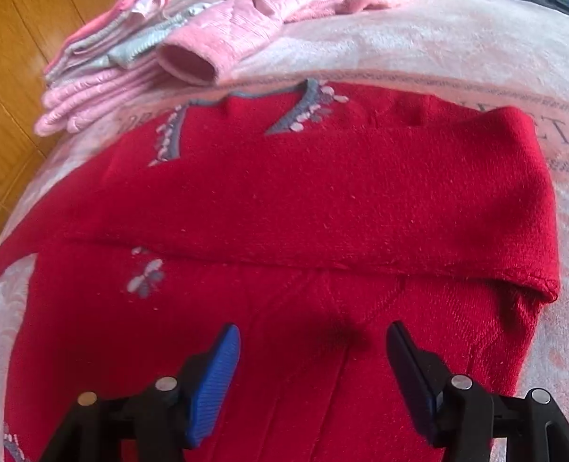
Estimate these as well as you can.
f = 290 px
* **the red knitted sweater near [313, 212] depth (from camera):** 16.6 centimeters
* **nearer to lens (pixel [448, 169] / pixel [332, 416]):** Pixel [332, 416]
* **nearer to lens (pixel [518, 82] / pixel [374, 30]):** Pixel [518, 82]
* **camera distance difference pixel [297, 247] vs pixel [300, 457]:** 5.6 centimeters
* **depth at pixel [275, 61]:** 34.0 centimeters
